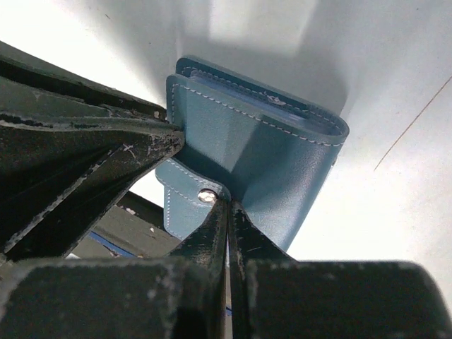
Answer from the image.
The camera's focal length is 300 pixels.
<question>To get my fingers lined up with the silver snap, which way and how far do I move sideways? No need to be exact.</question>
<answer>left 1 centimetre</answer>
